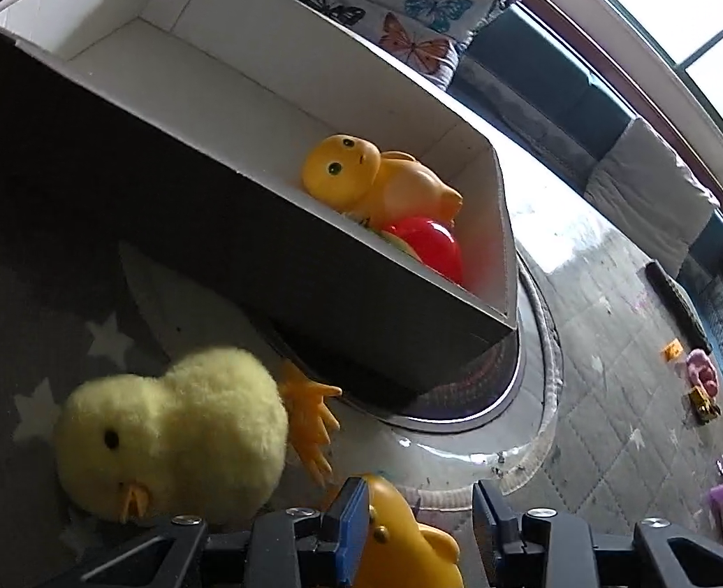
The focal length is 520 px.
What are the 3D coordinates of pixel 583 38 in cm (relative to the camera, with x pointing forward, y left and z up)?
(194.2, -92.4, 115.9)

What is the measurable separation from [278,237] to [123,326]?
73 millimetres

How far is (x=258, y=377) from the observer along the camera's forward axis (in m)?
0.154

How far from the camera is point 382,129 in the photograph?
364 mm

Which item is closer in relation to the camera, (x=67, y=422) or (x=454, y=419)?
(x=67, y=422)

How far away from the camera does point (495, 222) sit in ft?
0.970

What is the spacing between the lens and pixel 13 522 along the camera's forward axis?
13.0cm

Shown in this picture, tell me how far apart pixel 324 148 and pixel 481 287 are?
0.114 metres

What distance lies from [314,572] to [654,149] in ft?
6.992

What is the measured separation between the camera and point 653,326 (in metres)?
0.553

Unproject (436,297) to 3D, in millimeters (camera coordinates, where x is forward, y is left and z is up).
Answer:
(217, -31, -1)

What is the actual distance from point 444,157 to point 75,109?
0.872ft

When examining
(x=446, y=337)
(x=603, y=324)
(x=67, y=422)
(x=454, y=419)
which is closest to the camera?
(x=67, y=422)

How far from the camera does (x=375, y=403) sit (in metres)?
0.252

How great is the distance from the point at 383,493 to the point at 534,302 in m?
0.277

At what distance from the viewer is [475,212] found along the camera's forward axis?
323 mm

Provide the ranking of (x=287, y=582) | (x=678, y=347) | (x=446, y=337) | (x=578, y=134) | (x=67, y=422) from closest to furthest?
(x=287, y=582)
(x=67, y=422)
(x=446, y=337)
(x=678, y=347)
(x=578, y=134)

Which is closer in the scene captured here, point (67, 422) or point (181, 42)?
point (67, 422)

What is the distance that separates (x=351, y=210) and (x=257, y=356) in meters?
0.105

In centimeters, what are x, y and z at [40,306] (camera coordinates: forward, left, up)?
(17.9, 12.9, 0.0)

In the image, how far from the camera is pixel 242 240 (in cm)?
20.6

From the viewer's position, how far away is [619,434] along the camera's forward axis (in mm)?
363

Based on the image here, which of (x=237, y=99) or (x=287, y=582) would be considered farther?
(x=237, y=99)
